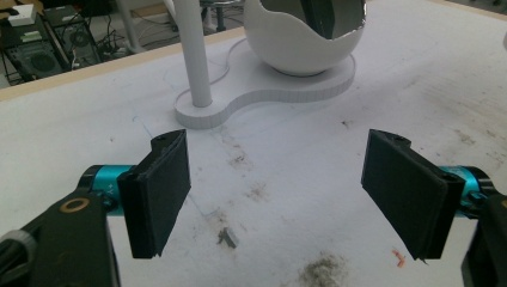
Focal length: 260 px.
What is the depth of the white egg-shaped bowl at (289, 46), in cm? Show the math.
Real size ≈ 11.7 cm
Opposite edges: (248, 38), (359, 38)
Apparent size = 359 − 248 = 111 px
Depth = focal length × real size / apparent size = 260 × 11.7 / 111 = 27.4 cm
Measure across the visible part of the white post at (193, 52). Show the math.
Real size ≈ 1.8 cm
Opposite edges: (184, 54), (204, 51)
Apparent size = √((204 − 184)² + (54 − 51)²) = 20 px
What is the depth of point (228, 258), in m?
0.169
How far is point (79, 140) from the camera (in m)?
0.247
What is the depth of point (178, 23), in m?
0.213
